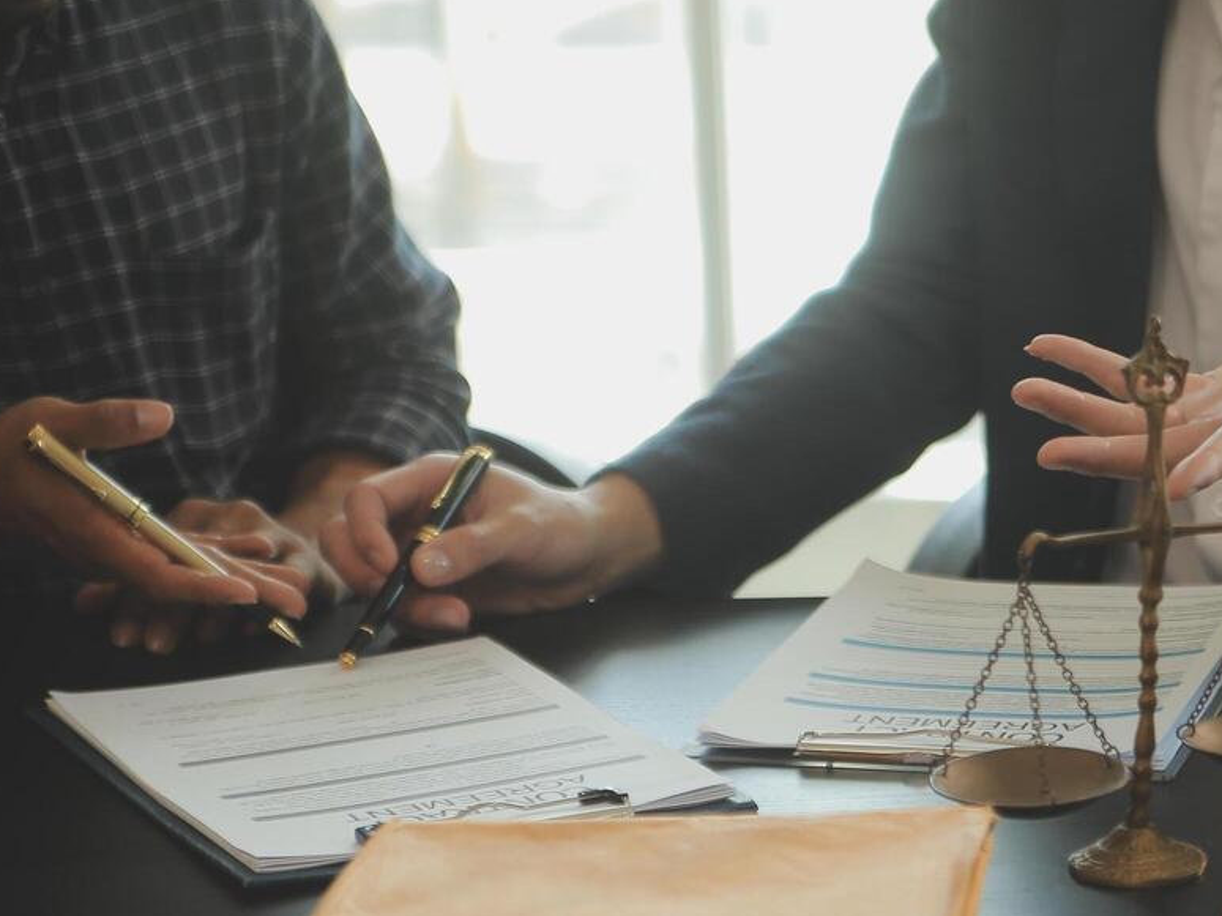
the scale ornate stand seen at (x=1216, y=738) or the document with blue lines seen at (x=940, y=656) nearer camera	the scale ornate stand
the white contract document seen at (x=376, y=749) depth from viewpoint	146 cm
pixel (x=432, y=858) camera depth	118 cm
